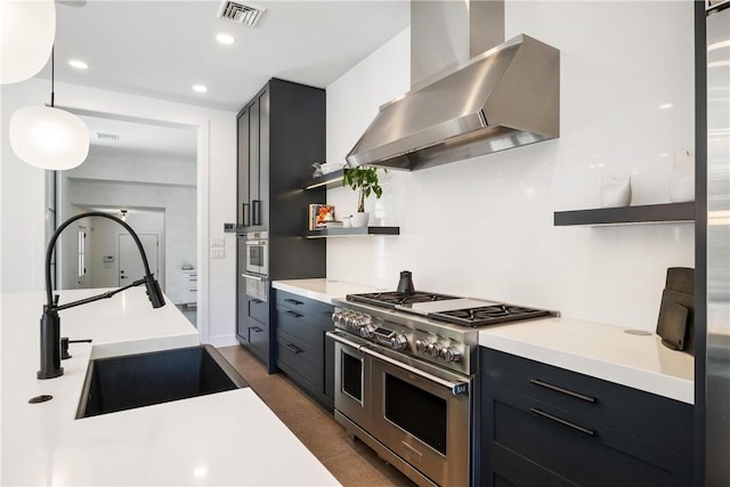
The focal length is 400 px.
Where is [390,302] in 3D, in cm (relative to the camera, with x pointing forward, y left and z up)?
(223, -14, -33)

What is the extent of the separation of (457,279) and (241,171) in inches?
124

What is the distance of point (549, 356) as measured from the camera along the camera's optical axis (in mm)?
1354

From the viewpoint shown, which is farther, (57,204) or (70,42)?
(57,204)

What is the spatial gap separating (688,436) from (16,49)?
6.06ft

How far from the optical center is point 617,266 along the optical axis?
1694mm

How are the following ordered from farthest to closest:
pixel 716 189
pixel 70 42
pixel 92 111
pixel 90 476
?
pixel 92 111
pixel 70 42
pixel 716 189
pixel 90 476

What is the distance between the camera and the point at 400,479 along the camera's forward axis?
2.07 metres

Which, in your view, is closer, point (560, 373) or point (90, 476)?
point (90, 476)

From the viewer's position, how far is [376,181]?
3100mm

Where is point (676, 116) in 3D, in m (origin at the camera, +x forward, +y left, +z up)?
(1.51, -1.18, 0.48)

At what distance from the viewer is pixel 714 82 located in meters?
0.94

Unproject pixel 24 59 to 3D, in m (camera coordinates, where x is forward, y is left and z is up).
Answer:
(0.90, 0.77, 0.41)

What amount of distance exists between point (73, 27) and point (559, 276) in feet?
12.1

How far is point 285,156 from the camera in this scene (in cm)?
393

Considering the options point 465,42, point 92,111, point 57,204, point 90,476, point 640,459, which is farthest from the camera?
point 57,204

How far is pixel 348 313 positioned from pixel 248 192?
2.55m

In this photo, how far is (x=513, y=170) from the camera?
2.15 m

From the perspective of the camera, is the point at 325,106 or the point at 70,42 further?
the point at 325,106

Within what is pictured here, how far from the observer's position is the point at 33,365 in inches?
46.8

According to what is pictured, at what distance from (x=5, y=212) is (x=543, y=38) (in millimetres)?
4628

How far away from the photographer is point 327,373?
277 centimetres

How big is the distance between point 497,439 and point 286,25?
2.91m
